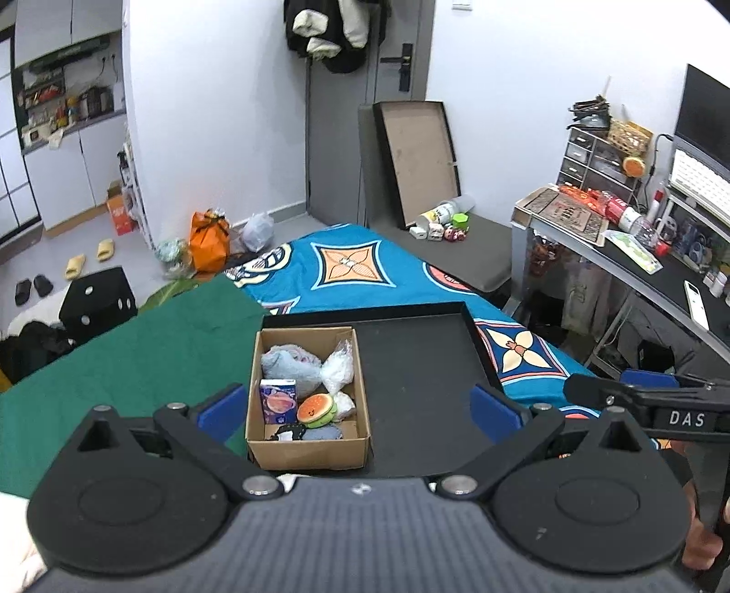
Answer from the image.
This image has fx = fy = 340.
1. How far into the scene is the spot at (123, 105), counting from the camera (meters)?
1.712
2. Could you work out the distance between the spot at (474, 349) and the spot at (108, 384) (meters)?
0.699
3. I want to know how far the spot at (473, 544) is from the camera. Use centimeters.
4.2
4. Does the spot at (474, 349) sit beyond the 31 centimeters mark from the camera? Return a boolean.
true
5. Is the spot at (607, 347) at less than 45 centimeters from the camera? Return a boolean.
false
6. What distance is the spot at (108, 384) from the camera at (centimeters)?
50.0
